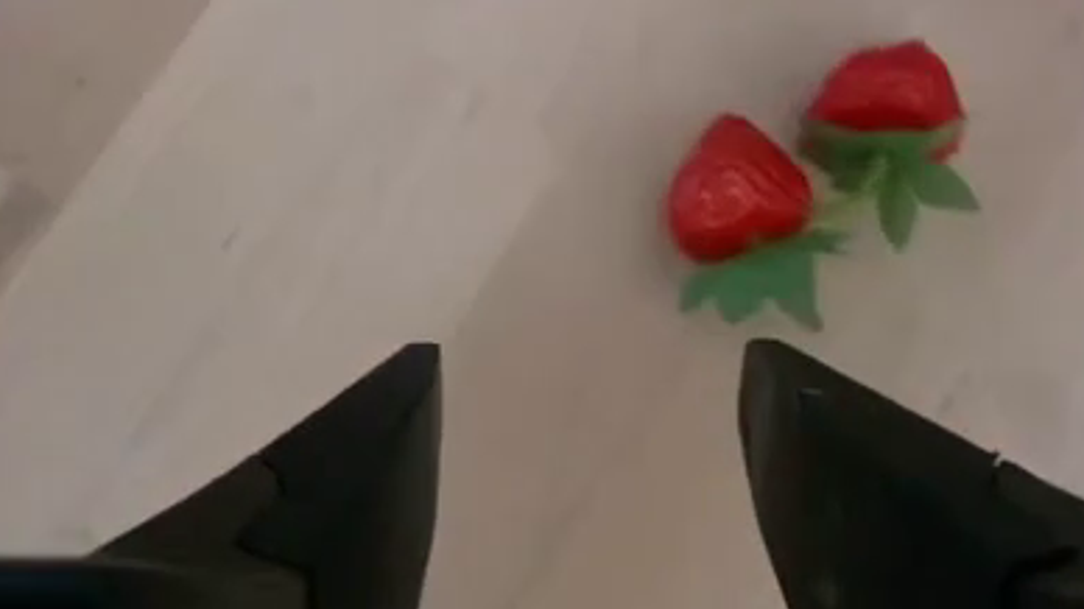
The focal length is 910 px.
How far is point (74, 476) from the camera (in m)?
0.209
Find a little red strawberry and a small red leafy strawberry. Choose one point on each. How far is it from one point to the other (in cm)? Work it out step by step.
Little red strawberry: at (741, 191), depth ~ 18.9 cm
Small red leafy strawberry: at (884, 113), depth ~ 19.0 cm
Offset across the image ~ 3.5 cm
Depth offset = 19.0 - 18.9 = 0.1 cm
Total distance = sqrt(offset across the image**2 + depth offset**2) = sqrt(3.5**2 + 0.1**2) = 3.5 cm
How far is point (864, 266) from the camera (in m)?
0.214
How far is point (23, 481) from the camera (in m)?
0.209
